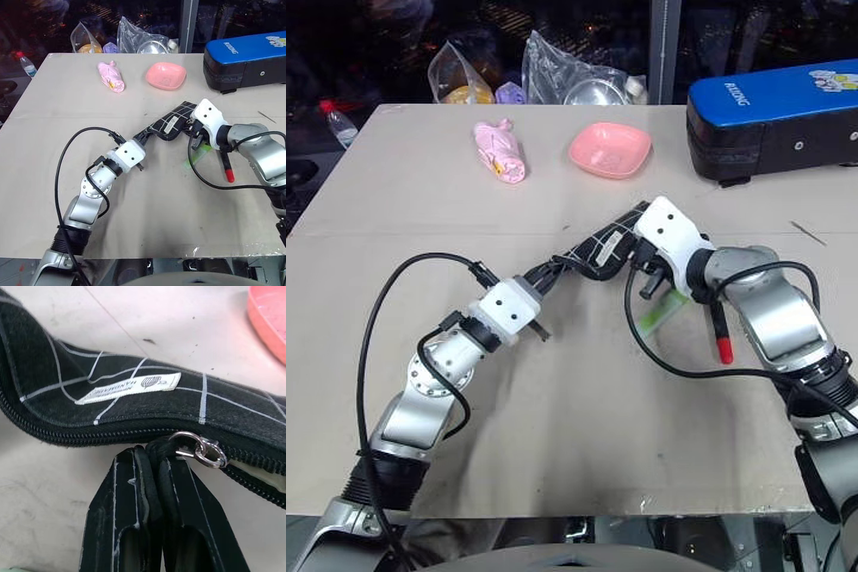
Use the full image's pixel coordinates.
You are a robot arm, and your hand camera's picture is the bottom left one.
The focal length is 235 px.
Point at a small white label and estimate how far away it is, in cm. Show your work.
Pixel: (130, 386)
Edge pixels: (86, 394), (180, 379)
Apparent span = sqrt((180 - 86)**2 + (394 - 379)**2) = 95 px
Real span ~ 4.5 cm
Distance = focal length * real span / apparent span = 235 * 4.5 / 95 = 11.1 cm
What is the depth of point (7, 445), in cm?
16.5
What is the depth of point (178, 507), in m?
0.061
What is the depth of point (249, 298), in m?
0.280
